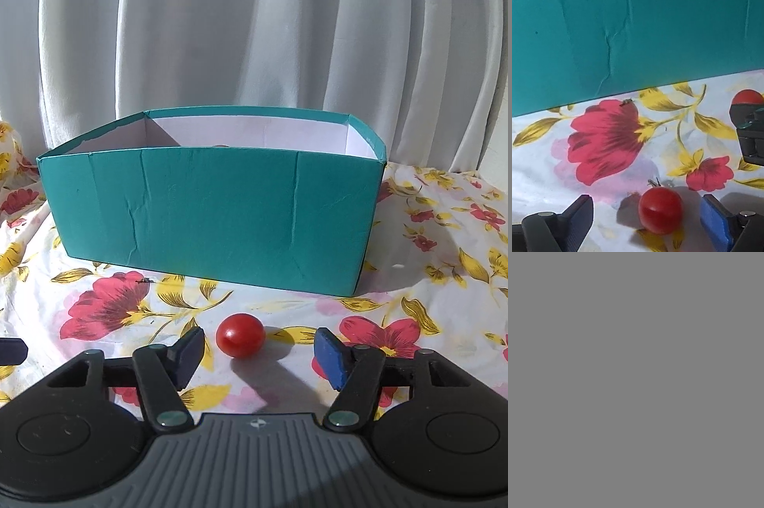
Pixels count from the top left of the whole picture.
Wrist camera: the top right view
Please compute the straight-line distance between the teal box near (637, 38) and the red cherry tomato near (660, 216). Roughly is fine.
0.14 m
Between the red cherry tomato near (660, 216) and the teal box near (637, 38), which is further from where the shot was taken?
The teal box
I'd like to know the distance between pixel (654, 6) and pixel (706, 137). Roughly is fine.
0.11 m
